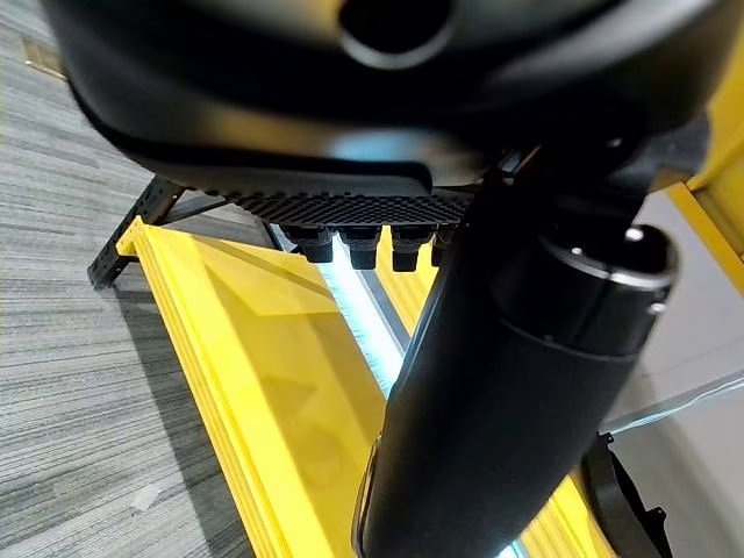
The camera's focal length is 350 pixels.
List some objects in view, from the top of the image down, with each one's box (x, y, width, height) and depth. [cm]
- black curved plastic part: [44, 0, 697, 165], 4.9 cm
- yellow metal shelf: [117, 217, 267, 341], 64.8 cm

